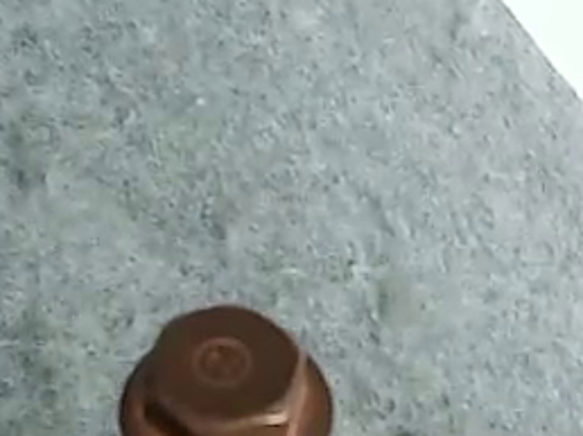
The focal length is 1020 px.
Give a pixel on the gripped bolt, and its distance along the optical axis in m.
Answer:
[224, 407], 0.103 m

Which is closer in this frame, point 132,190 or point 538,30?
point 132,190

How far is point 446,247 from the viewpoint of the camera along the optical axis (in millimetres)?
338

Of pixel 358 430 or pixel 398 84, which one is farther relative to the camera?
pixel 398 84

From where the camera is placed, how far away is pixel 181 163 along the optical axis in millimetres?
263

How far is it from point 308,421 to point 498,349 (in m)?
0.238

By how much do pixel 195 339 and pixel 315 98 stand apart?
0.706 feet

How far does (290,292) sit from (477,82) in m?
0.161

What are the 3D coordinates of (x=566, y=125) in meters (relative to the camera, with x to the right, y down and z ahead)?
(0.116, -0.038, 0.440)

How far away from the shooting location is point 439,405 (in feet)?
0.984

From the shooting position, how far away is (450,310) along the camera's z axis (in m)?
0.325

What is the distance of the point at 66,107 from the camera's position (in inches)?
9.53

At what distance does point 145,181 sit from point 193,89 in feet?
0.125

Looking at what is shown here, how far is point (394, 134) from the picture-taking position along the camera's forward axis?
0.342 meters

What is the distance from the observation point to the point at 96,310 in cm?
22.3

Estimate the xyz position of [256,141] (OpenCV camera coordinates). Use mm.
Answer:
(-10, -21, 288)

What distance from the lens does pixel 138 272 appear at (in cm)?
23.7

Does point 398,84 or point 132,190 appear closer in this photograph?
point 132,190
